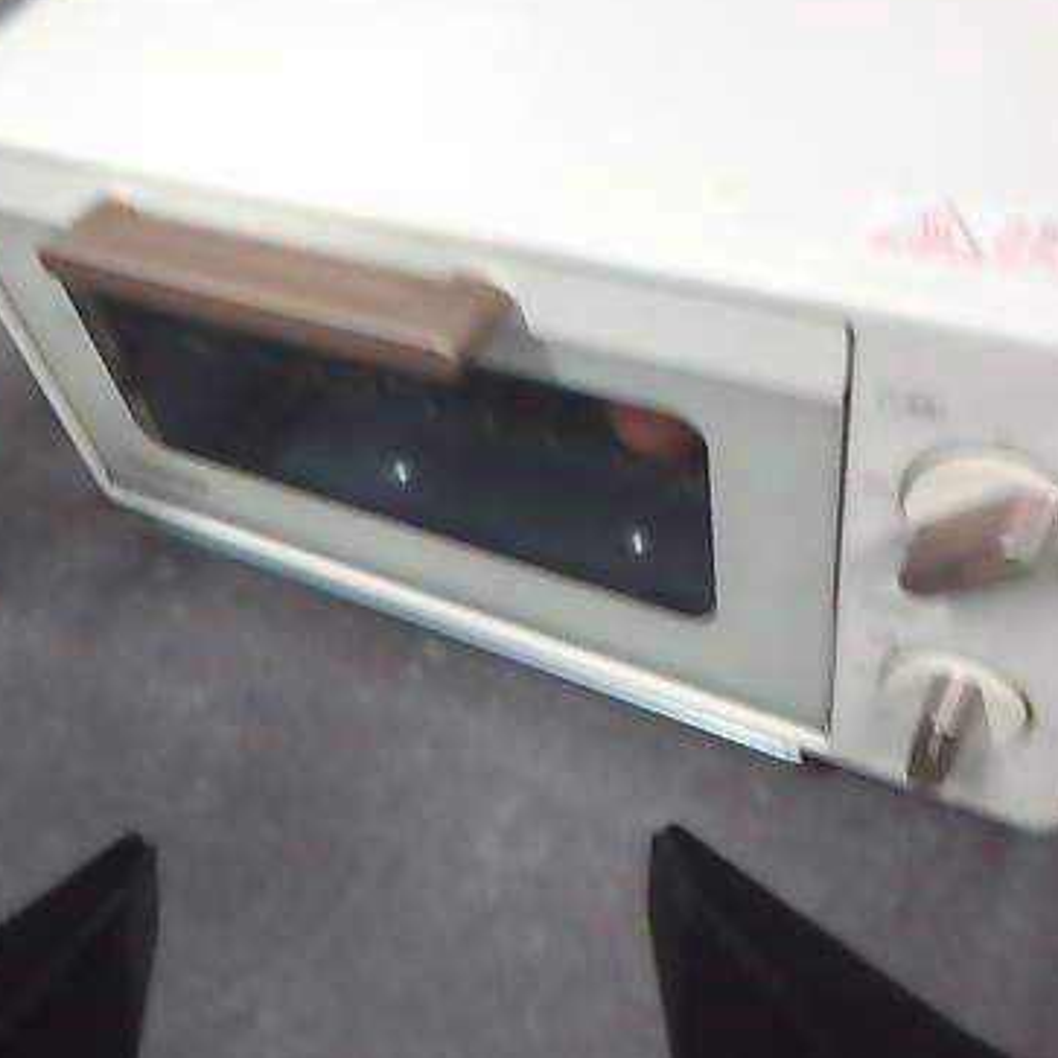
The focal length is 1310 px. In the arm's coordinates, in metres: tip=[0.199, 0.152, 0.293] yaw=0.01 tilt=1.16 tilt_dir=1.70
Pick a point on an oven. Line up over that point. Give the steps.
Oven: at (668, 65)
Going straight down, the gripper lands: below the picture
Gap right in the picture ≈ 0.054 m
Gap up in the picture ≈ 0.250 m
Picture right, in the arm's axes = (cos(yaw), sin(yaw)) = (cos(0.01), sin(0.01)) = (1.000, 0.010)
Picture up, in the arm's axes = (-sin(yaw), cos(yaw)) = (-0.010, 1.000)
Move = gap right × picture right + gap up × picture up = 0.054 × (1.000, 0.010) + 0.250 × (-0.010, 1.000) = (0.051, 0.251) m
New position = tip + move = (0.199, 0.152) + (0.051, 0.251) = (0.250, 0.403) m
Length of the move = √(0.051² + 0.251²) = 0.256 m
Lined up already (within 0.02 m)? 0.256 ≥ 0.02, so no
